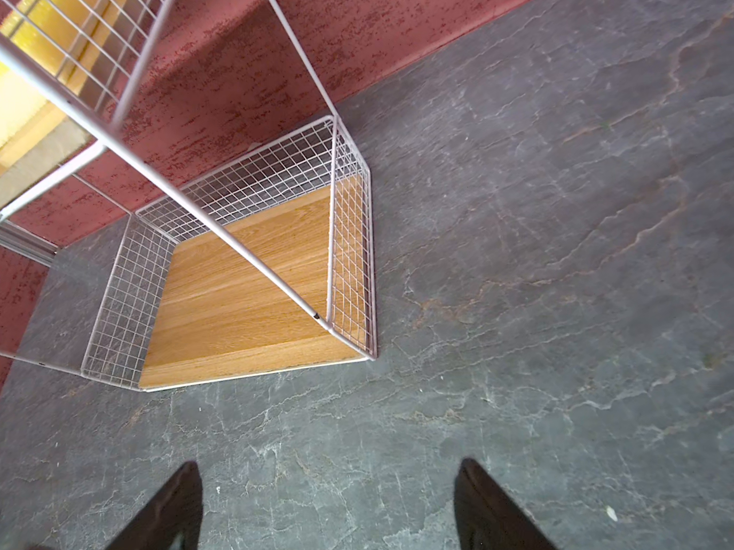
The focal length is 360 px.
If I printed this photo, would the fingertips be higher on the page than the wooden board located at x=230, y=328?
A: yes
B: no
B

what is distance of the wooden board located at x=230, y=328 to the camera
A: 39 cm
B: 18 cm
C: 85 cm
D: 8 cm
A

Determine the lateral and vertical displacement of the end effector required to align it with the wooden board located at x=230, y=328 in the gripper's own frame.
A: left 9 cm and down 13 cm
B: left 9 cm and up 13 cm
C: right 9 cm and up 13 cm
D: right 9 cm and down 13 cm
A

